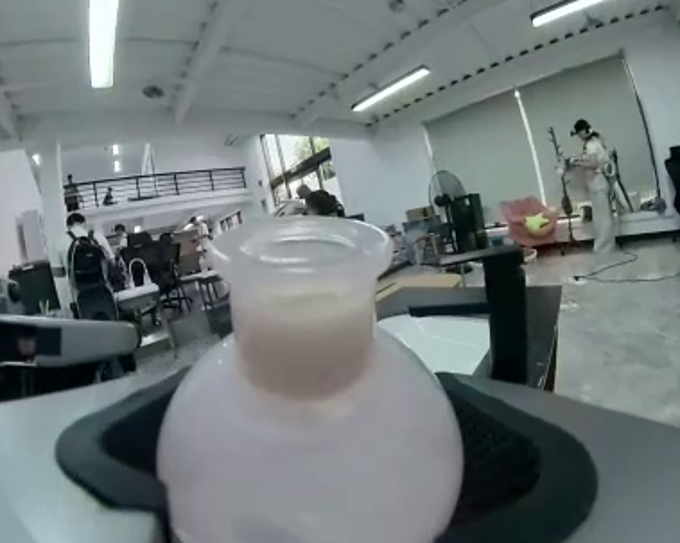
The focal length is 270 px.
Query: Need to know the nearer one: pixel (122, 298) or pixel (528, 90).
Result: pixel (122, 298)
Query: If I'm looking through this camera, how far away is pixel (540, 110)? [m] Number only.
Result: 3.04
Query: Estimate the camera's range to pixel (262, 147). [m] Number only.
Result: 7.31
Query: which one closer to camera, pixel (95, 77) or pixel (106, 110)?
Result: pixel (95, 77)
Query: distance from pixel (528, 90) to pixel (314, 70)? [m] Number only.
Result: 3.13
